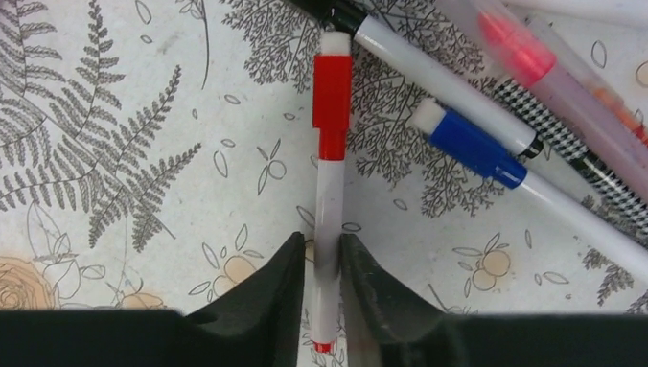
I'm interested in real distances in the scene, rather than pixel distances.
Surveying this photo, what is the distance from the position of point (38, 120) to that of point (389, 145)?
13.2 cm

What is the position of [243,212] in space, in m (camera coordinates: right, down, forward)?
(-0.030, 0.011, 0.154)

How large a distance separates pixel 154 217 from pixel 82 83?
0.056m

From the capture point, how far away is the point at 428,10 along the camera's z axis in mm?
139

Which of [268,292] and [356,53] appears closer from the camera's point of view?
[268,292]

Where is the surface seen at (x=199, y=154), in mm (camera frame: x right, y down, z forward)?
(-46, -10, 152)

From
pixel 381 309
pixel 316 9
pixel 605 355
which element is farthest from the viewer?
pixel 316 9

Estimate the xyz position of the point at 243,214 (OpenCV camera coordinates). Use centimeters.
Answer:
(-3.0, 1.1, 15.4)

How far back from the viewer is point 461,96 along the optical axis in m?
0.133

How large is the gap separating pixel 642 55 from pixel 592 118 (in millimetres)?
36

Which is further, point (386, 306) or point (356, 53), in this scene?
point (356, 53)

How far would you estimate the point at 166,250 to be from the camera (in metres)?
0.159

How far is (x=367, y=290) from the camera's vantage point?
0.302 feet

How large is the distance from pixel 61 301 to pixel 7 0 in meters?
0.116

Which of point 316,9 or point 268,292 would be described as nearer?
point 268,292

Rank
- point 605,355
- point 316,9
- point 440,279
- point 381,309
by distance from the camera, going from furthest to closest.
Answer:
point 440,279, point 316,9, point 381,309, point 605,355

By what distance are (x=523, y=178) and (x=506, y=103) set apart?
2.6cm

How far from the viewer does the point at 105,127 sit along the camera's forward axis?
15.4 centimetres

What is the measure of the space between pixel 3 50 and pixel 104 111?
0.044 meters

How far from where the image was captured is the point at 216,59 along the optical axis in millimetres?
147

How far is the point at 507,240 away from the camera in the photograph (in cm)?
14.7

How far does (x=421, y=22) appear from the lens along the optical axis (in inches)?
5.49

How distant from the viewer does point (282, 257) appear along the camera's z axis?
0.117 m
